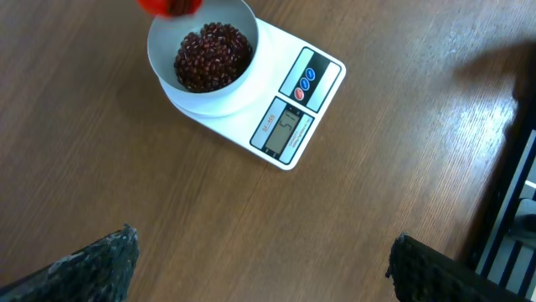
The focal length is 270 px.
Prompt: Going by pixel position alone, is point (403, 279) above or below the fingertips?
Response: below

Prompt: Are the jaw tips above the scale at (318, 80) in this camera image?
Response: no

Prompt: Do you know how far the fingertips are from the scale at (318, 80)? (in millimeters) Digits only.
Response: 280

